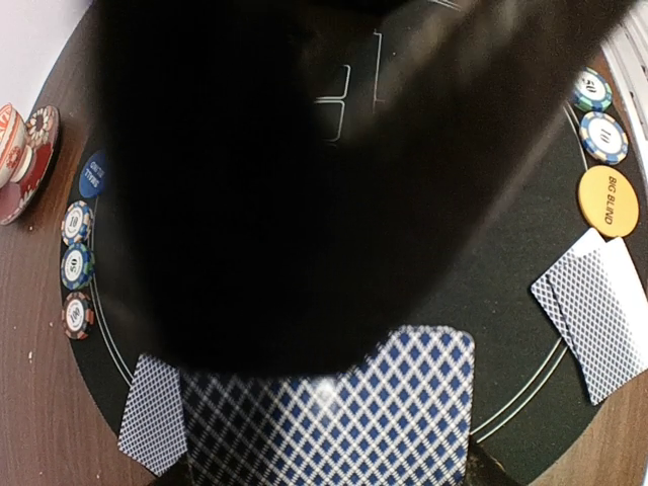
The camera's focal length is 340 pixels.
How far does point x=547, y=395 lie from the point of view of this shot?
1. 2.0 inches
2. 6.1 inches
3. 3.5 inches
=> 2
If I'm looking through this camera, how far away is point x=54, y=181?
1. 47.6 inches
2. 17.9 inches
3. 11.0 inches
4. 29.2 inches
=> 3
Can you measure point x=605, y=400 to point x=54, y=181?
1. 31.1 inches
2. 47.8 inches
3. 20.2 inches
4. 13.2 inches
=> 3
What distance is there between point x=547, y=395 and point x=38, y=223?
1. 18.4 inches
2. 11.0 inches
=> 1
